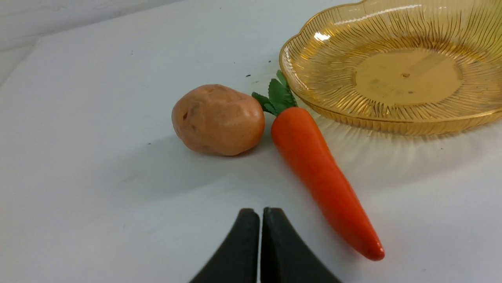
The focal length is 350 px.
Is the potato broader than 4cm? Yep.
Which horizontal direction in the frame leads the potato to the carrot? Right.
Quick one: in the image, is the carrot down or up from the potato? Down.
